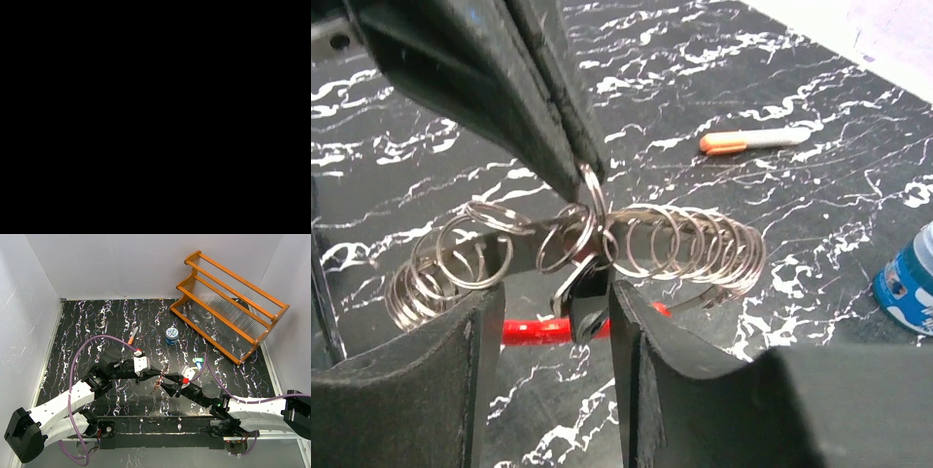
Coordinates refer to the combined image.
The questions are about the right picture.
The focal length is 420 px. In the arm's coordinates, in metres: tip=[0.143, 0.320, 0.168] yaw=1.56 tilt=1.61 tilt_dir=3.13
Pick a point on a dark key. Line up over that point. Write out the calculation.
Dark key: pixel (584, 294)
Going straight down, the gripper lands at: (555, 287)
Offset right in the picture ≈ 0.010 m
Offset up in the picture ≈ -0.005 m
Picture right, in the arm's axes = (cos(yaw), sin(yaw)) = (cos(1.56), sin(1.56)) = (0.011, 1.000)
Picture up, in the arm's axes = (-sin(yaw), cos(yaw)) = (-1.000, 0.011)
Move = offset right * picture right + offset up * picture up = 0.010 * (0.011, 1.000) + (-0.005) * (-1.000, 0.011) = (0.005, 0.010) m
New position = tip + move = (0.143, 0.320) + (0.005, 0.010) = (0.148, 0.330) m
Distance to move = sqrt(0.005^2 + 0.010^2) = 0.011 m
Lined up already (within 0.02 m)? 0.011 < 0.02, so yes
